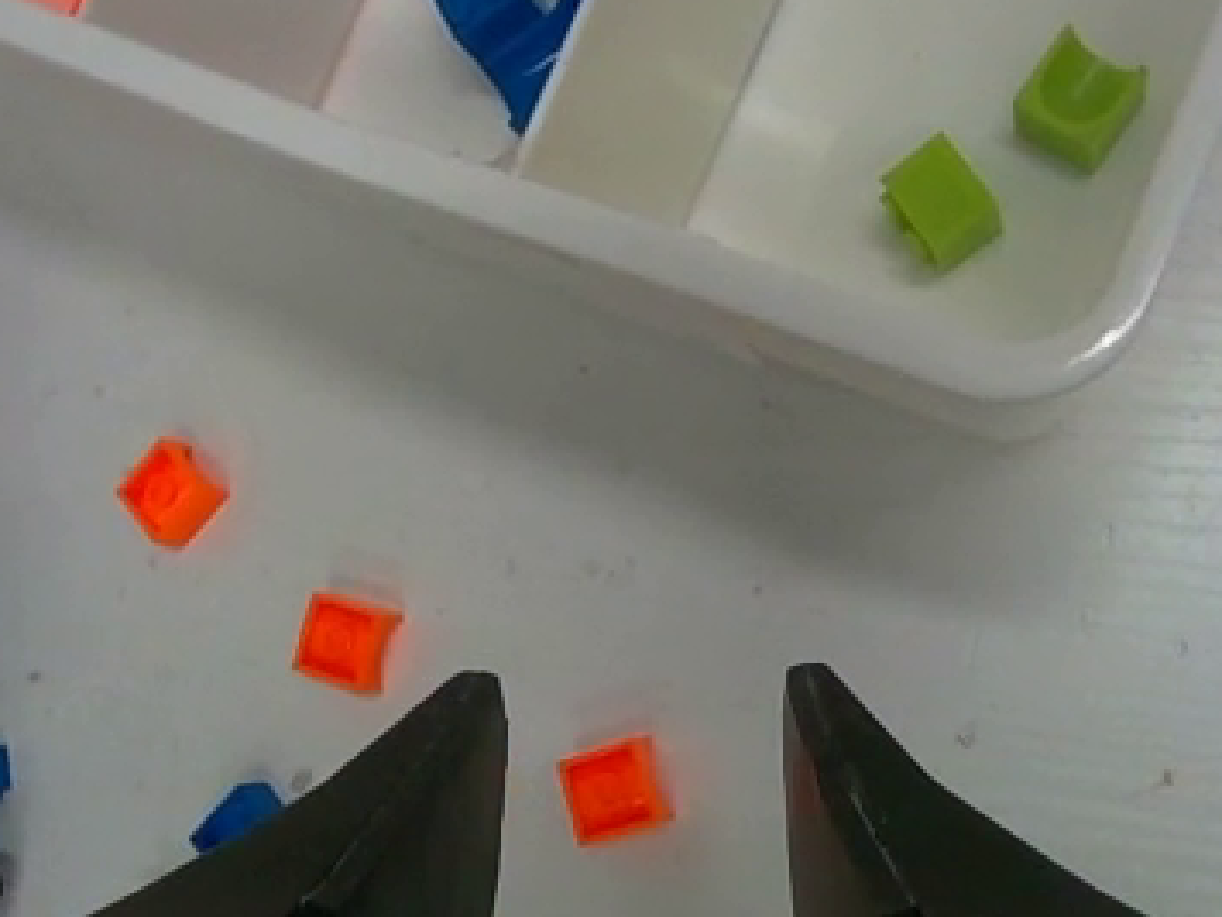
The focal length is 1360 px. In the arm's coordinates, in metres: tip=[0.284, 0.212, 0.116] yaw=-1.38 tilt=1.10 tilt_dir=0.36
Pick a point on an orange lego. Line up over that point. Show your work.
Orange lego: at (619, 788)
Going straight down, the gripper lands at: (829, 730)
Gap right in the picture ≈ -0.035 m
Gap up in the picture ≈ -0.009 m
Picture right, in the arm's axes = (cos(yaw), sin(yaw)) = (cos(-1.38), sin(-1.38)) = (0.190, -0.982)
Picture up, in the arm's axes = (-sin(yaw), cos(yaw)) = (0.982, 0.190)
Move = gap right × picture right + gap up × picture up = -0.035 × (0.190, -0.982) + (-0.009) × (0.982, 0.190) = (-0.015, 0.033) m
Target = tip + move = (0.284, 0.212) + (-0.015, 0.033) = (0.269, 0.245) m
Length of the move = √((-0.015)² + 0.033²) = 0.036 m
Already lined up (within 0.02 m)? 0.036 ≥ 0.02, so no
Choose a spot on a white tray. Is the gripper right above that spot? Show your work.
White tray: at (959, 376)
Going straight down, the gripper lands at: (829, 730)
Gap right in the picture ≈ 0.036 m
Gap up in the picture ≈ 0.032 m
Picture right, in the arm's axes = (cos(yaw), sin(yaw)) = (cos(-1.38), sin(-1.38)) = (0.190, -0.982)
Picture up, in the arm's axes = (-sin(yaw), cos(yaw)) = (0.982, 0.190)
Move = gap right × picture right + gap up × picture up = 0.036 × (0.190, -0.982) + 0.032 × (0.982, 0.190) = (0.038, -0.029) m
Target = tip + move = (0.284, 0.212) + (0.038, -0.029) = (0.322, 0.183) m
Length of the move = √(0.038² + (-0.029)²) = 0.048 m
Lined up (within 0.02 m)? 0.048 ≥ 0.02, so no
